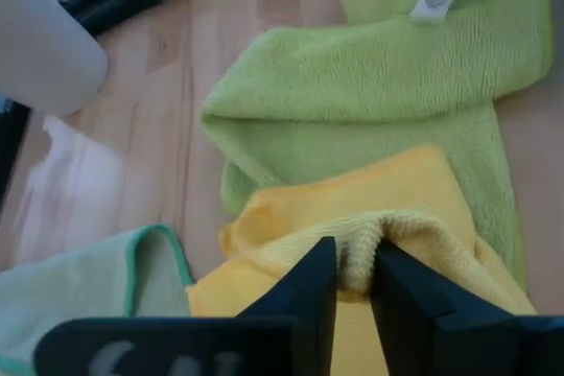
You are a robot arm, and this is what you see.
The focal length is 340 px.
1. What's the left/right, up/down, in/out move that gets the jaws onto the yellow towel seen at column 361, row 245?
right by 0.2 cm / up by 1.0 cm / back by 1.5 cm
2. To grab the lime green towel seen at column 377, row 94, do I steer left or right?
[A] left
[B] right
[B]
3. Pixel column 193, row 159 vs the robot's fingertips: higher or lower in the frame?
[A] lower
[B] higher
[B]
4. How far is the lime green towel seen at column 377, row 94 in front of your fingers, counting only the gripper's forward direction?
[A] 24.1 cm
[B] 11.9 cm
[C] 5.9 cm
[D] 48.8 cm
[B]
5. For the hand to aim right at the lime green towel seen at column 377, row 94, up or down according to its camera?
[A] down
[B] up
[B]
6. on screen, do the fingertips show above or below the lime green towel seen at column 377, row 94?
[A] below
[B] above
[A]
